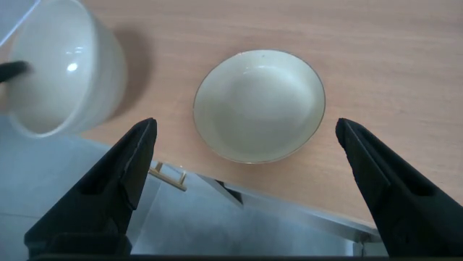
<question>The bowl at <259, 105>: how wide, in m? Leave out the unit.</question>
<answer>0.142</answer>
<question>What's the range from the camera to the bowl at <259, 105>, in m? Leave out the unit.</question>
<answer>0.267</answer>
